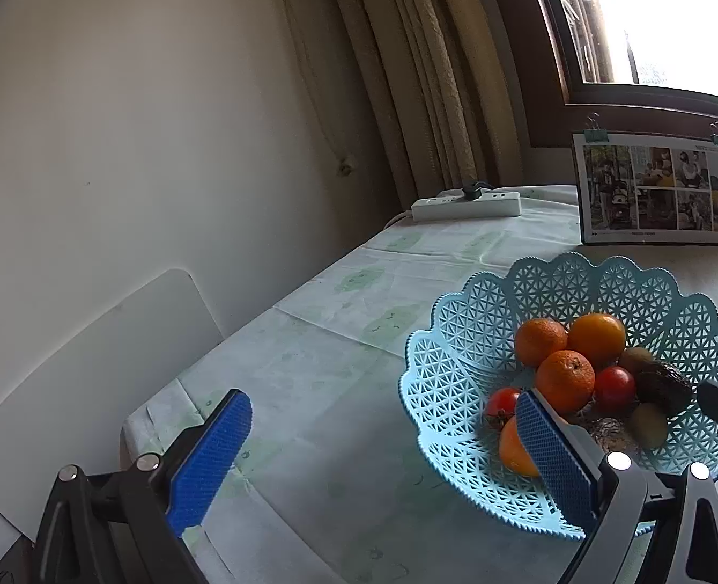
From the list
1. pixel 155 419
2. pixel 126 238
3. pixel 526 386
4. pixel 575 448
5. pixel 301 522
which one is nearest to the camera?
pixel 575 448

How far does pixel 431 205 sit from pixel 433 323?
37.3 centimetres

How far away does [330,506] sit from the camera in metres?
0.17

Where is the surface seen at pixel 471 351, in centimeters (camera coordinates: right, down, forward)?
(7.8, 4.1, 21.7)

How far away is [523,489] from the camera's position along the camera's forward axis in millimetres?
128

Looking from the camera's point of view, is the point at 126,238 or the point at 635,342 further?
the point at 126,238

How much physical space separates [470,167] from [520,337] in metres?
0.66

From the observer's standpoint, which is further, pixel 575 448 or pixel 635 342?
pixel 635 342

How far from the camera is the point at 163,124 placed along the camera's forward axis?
51.2cm

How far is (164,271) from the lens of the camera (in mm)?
572

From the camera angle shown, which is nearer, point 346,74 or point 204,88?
point 204,88

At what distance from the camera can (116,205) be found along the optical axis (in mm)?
484

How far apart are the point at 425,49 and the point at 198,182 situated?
0.60 metres

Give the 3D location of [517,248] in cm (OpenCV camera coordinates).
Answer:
(19.6, -5.5, 37.5)

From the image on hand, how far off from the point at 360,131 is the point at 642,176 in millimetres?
716

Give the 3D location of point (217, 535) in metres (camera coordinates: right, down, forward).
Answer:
(-0.095, 0.156, 0.156)

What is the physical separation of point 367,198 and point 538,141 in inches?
19.90

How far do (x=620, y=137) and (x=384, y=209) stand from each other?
27.61 inches

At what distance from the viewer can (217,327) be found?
2.158ft

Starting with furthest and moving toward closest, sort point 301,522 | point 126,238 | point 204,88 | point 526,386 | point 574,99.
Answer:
point 574,99 → point 204,88 → point 126,238 → point 526,386 → point 301,522

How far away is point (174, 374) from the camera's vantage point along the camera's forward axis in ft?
1.94

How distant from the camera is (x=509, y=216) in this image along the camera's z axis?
0.48 m

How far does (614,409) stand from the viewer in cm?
14.0
